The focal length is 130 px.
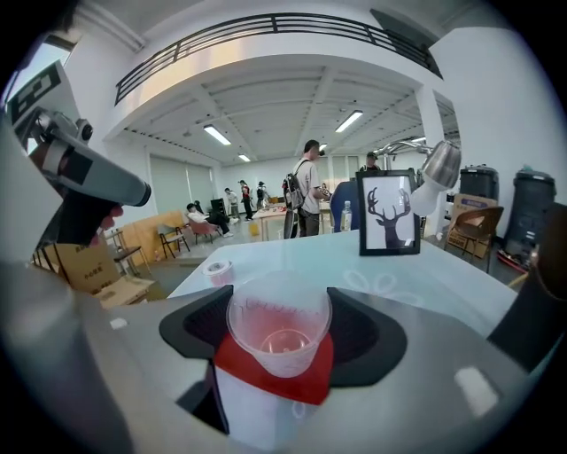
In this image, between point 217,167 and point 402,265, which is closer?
point 402,265

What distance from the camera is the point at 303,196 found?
1.427 meters

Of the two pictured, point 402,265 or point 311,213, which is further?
point 311,213

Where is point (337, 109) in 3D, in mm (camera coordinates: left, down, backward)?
(-1213, -2486, -2272)

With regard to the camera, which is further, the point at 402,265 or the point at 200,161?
the point at 200,161

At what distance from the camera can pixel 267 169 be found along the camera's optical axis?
511.2cm

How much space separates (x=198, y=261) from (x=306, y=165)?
2.489 meters

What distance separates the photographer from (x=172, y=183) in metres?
3.309

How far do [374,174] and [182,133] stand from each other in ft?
13.132

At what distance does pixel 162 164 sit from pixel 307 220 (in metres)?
4.328

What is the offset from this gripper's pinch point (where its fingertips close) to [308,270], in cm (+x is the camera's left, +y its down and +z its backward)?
(-6.1, 4.3, -15.5)

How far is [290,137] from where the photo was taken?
3812 mm

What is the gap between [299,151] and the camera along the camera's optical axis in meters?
4.872

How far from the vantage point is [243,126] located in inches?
110.54

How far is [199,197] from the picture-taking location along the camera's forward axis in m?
4.503

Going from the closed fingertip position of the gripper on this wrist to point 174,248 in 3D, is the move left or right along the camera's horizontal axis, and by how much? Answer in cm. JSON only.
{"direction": "left", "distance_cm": 267.9}

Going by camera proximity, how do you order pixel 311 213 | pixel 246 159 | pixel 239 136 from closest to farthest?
pixel 311 213 < pixel 239 136 < pixel 246 159

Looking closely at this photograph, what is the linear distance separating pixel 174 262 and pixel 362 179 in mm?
3235

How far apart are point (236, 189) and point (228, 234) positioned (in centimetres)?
234.5

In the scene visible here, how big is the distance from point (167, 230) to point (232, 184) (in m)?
3.095

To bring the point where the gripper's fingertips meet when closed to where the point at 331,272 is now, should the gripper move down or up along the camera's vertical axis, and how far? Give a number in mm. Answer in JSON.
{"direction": "down", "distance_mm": 43}

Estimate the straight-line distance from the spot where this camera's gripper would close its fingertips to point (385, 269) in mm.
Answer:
239

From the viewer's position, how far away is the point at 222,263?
276 millimetres

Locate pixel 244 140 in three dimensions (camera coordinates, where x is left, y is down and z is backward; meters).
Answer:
(1.145, -2.492, -3.570)

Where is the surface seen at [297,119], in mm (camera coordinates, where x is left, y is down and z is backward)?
(-358, -2502, -2732)

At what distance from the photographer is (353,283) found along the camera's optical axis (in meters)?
0.204

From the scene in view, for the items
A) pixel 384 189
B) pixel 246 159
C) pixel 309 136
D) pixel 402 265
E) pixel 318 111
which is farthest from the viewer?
pixel 246 159
